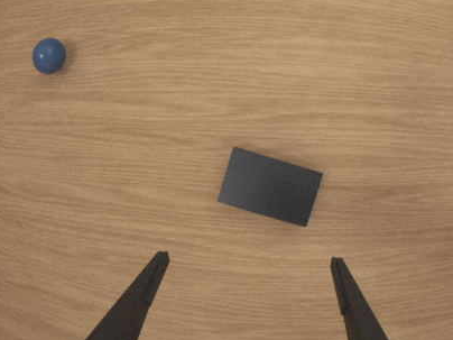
Operator: Are the jaws nearer the block or the ball?
A. the ball
B. the block
Robot: B.
Operator: How far must you still advance to be level with the point at column 101, row 80?
A. 12.3 inches
B. 6.9 inches
Robot: B.
Operator: Alignment to the point at column 101, row 80, two components please: lateral and vertical.
A. right by 6.6 inches and up by 2.5 inches
B. left by 6.6 inches and down by 2.5 inches
C. left by 6.6 inches and up by 2.5 inches
D. right by 6.6 inches and down by 2.5 inches
Robot: C.
Operator: Robot, how far are your fingertips from the point at column 109, row 146?
A. 8.5 inches
B. 17.8 inches
Robot: A.
